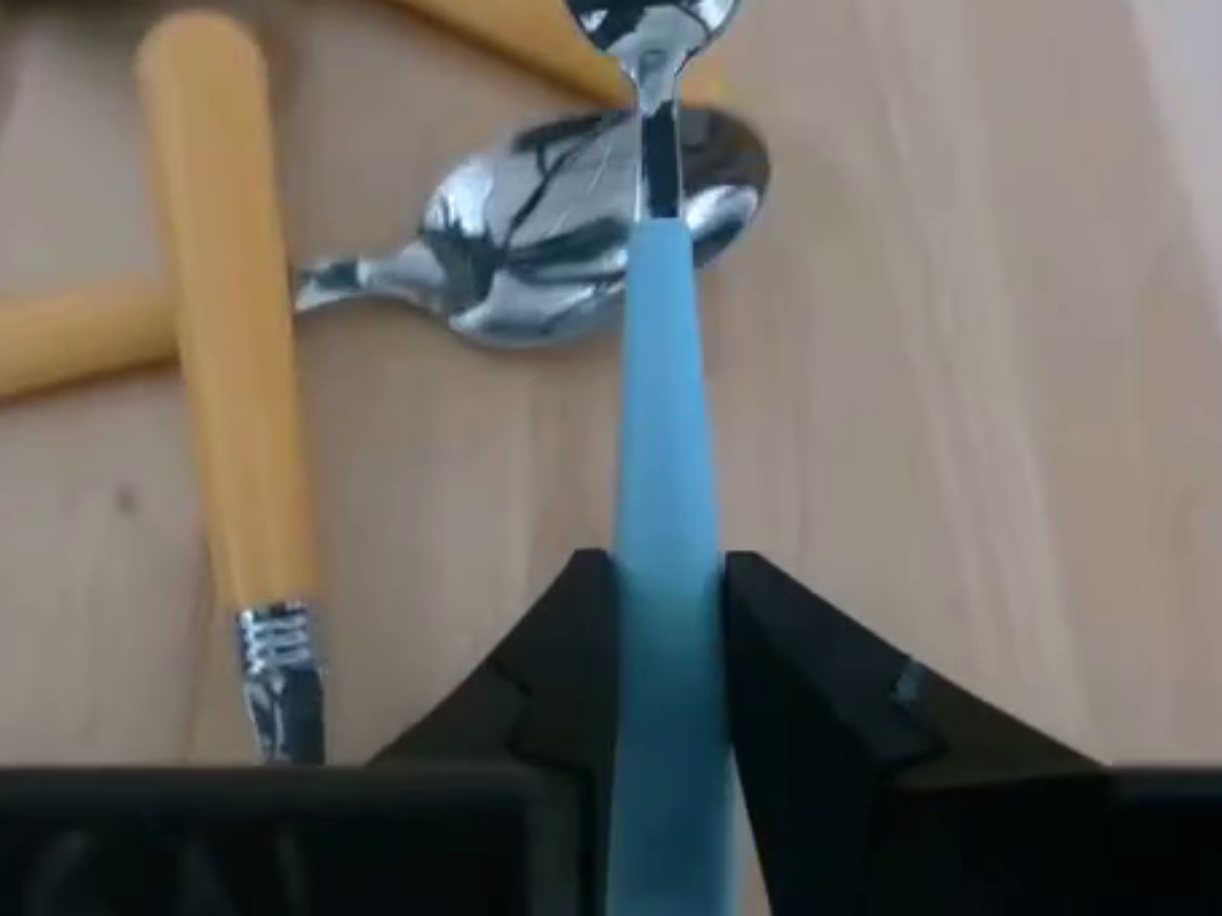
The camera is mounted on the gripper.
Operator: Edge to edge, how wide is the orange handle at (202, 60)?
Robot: 0.6 inches
